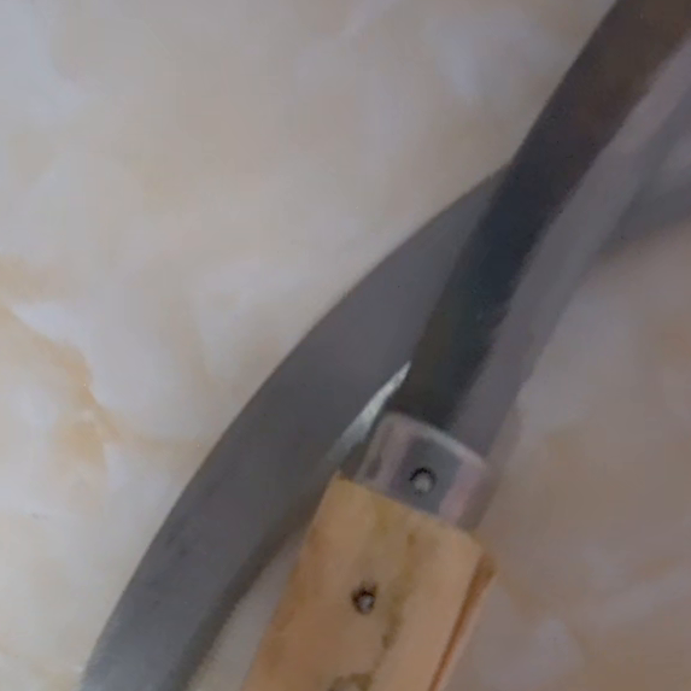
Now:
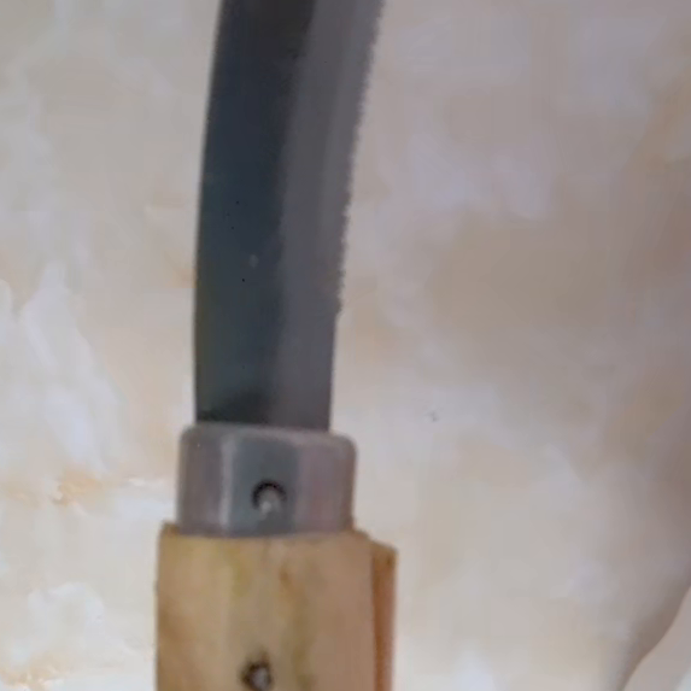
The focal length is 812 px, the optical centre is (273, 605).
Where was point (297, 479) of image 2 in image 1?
moved
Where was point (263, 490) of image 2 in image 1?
moved
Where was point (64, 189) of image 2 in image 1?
out of view
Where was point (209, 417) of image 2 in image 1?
moved
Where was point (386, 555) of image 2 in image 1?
moved
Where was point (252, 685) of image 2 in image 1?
moved
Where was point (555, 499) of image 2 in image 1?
out of view
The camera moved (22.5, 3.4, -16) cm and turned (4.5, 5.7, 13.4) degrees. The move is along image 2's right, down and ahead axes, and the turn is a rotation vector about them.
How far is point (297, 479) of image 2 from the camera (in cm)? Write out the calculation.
Match in image 1: it moved, so can't triangulate
Depth by eye ≈ 6.8 cm
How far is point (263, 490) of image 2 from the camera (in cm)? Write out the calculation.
Match in image 1: it moved, so can't triangulate
Depth by eye ≈ 6.8 cm
